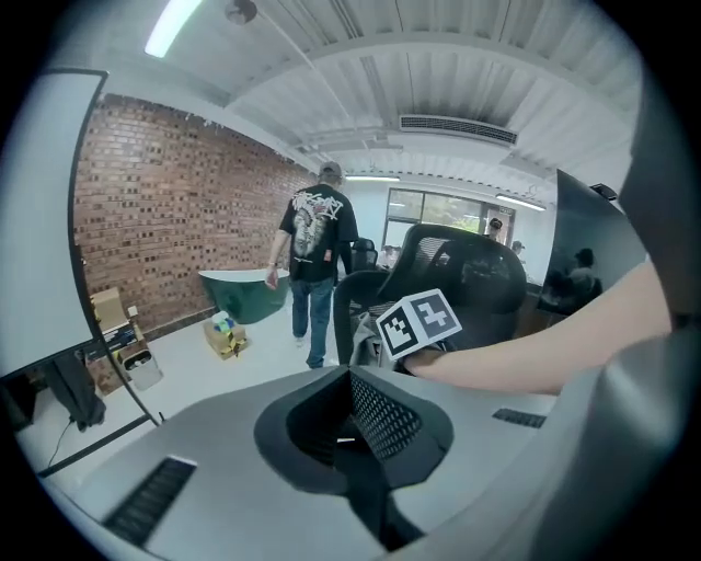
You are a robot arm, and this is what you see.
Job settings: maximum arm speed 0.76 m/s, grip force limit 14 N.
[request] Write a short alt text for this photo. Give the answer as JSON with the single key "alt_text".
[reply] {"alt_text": "Fisheye view of an office with a brick wall, a green bathtub, a black mesh chair and a person in a black T-shirt walking away"}
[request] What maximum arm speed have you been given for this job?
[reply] My maximum arm speed for this job is 0.76 m/s.
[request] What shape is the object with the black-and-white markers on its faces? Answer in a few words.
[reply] A cube.
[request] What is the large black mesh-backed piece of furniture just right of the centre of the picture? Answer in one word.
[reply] Chair
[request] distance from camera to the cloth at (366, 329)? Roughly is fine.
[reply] Roughly 0.3 metres
